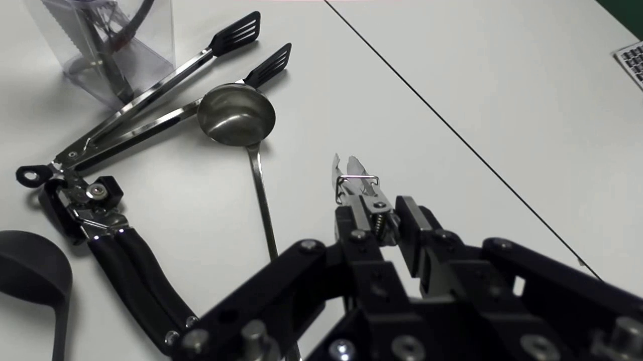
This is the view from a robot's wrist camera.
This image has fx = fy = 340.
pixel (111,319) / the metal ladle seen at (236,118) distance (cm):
24.4
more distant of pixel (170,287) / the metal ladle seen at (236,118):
metal ladle seen at (236,118)
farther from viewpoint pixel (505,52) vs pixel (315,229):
pixel (505,52)
